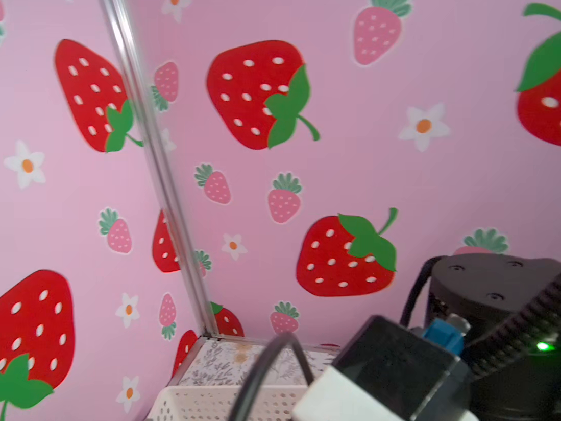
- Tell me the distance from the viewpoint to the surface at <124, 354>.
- Looks like 22.8 in.
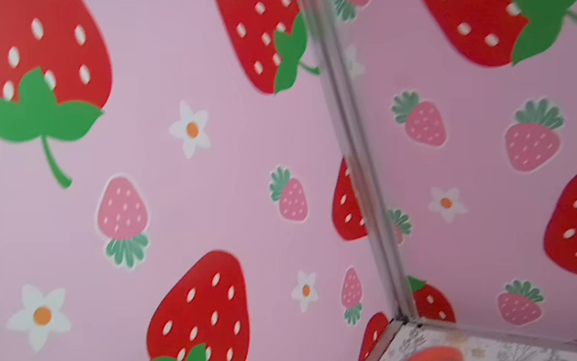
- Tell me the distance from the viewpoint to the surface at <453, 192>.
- Looks like 30.6 in.
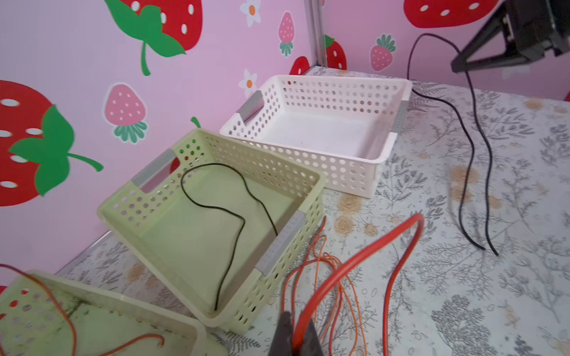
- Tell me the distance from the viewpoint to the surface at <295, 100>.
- Looks like 22.0 in.
